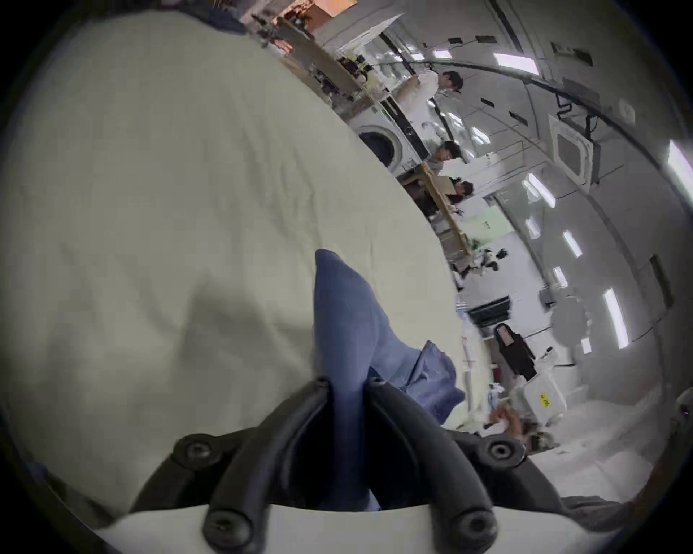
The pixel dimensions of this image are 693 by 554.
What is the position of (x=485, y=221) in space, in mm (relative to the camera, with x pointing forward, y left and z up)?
(4625, -3747, 1528)

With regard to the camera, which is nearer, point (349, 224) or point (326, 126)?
point (349, 224)

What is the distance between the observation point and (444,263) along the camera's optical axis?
3.932 feet

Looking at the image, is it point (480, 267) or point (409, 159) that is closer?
point (409, 159)

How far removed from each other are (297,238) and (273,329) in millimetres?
113

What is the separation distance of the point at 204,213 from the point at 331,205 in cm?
21.9

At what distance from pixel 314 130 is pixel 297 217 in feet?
1.07

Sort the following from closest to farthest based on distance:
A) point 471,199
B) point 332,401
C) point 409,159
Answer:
point 332,401
point 409,159
point 471,199

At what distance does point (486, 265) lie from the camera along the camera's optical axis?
358.8cm

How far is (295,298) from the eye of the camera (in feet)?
0.66

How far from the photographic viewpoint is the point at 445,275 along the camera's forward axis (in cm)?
103.5

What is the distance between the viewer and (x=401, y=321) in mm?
376

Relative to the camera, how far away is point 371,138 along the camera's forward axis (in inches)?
48.96

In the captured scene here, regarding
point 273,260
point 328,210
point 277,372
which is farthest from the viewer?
point 328,210

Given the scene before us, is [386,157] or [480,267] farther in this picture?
[480,267]

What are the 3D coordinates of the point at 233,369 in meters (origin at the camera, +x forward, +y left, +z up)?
(0.127, 0.083, -0.068)

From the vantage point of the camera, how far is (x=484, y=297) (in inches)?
174.40

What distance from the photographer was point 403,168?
143.0 cm

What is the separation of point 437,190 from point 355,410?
1.93m

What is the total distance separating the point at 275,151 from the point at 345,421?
32.6 cm

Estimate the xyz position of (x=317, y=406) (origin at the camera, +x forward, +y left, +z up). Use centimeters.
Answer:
(7.7, 1.3, -5.5)

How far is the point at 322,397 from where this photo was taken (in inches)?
3.12

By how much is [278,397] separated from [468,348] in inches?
35.38
